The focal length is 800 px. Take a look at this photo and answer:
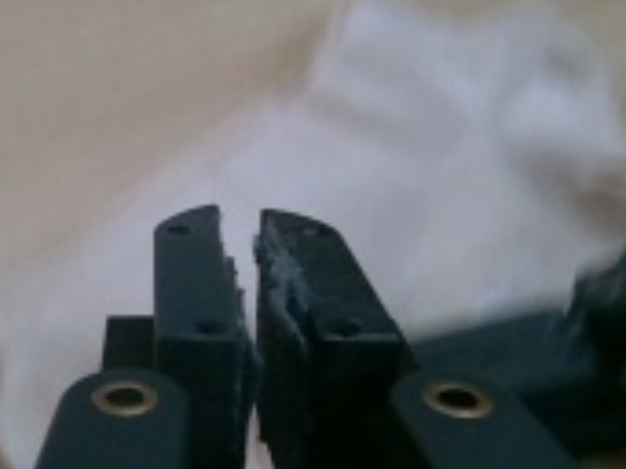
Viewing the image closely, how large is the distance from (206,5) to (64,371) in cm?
12.0

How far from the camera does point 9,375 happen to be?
124mm

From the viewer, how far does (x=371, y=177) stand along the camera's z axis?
199 millimetres

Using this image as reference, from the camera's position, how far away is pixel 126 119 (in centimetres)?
17.3

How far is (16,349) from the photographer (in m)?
0.128

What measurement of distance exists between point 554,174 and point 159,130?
0.382ft

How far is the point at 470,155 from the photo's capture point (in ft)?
0.725

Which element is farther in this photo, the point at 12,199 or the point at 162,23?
the point at 162,23

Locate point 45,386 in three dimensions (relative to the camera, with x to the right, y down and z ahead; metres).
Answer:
(-0.044, 0.025, 0.125)

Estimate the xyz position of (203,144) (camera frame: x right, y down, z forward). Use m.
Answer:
(-0.025, -0.020, 0.179)

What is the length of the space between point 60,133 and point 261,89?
0.058 m

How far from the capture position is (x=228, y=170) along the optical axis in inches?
7.03

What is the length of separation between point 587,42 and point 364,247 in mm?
156

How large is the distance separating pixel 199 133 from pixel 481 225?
0.243ft

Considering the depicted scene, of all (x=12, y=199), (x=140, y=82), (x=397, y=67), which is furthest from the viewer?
(x=397, y=67)

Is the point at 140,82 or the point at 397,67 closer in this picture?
the point at 140,82

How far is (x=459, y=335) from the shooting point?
0.414 feet

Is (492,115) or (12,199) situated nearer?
(12,199)

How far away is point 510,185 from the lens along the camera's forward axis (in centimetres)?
22.2

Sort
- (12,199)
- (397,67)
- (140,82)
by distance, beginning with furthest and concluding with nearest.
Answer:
(397,67) > (140,82) > (12,199)

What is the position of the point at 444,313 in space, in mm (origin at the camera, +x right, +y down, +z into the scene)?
(28, 17, 182)

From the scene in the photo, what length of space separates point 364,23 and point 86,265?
4.99 inches

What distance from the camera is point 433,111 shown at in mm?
222
